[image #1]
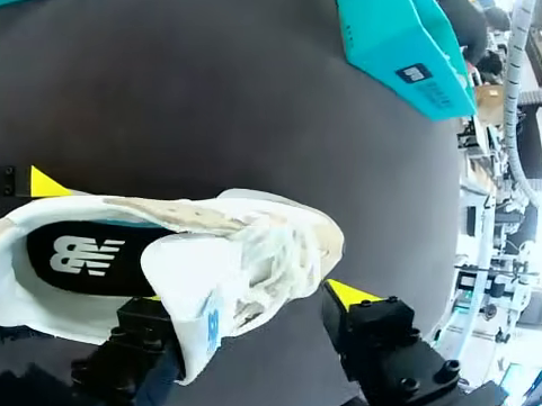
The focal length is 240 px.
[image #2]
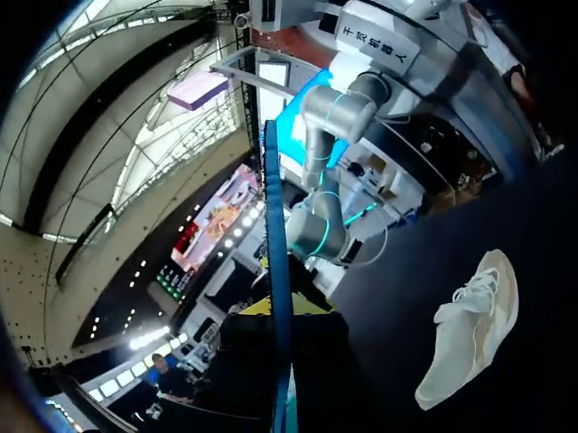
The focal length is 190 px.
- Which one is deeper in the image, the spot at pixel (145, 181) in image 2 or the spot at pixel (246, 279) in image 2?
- Farther: the spot at pixel (246, 279) in image 2
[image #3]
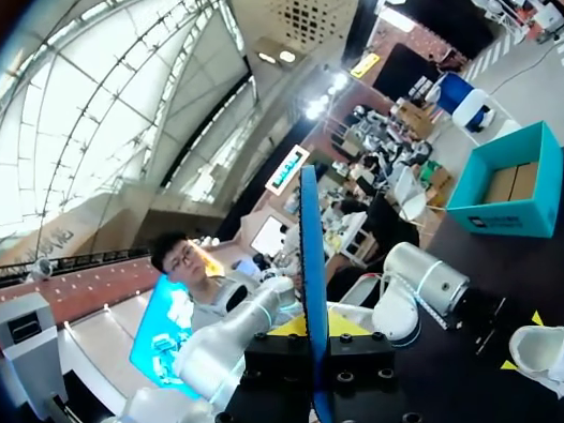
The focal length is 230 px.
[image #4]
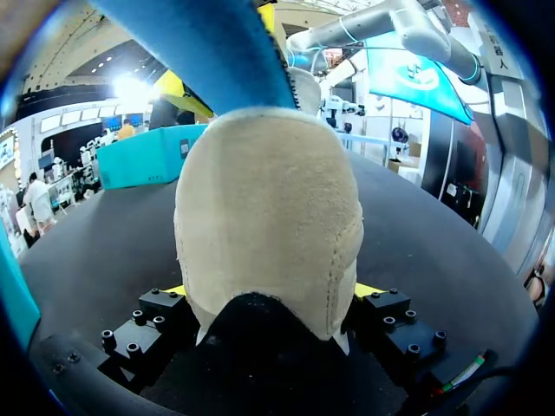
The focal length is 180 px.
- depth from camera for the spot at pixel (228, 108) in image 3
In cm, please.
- Approximately 574.9 cm.
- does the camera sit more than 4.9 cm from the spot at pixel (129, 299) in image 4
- Yep
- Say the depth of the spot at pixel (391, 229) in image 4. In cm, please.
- 21.0 cm from the camera.
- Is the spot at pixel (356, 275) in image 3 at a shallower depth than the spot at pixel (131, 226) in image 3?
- Yep
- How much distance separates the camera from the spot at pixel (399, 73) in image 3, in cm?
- It's roughly 480.3 cm from the lens.
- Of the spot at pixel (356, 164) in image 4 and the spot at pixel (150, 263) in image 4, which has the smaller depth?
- I'd say the spot at pixel (150, 263) in image 4.
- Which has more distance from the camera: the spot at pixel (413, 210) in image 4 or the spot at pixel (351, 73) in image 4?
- I think the spot at pixel (351, 73) in image 4.
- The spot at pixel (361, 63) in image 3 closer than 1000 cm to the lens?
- Yep
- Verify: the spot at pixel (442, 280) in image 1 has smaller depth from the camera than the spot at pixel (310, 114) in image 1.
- Nope
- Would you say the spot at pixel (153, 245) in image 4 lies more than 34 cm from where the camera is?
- Nope
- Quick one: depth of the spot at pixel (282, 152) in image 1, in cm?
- Around 25.1 cm.
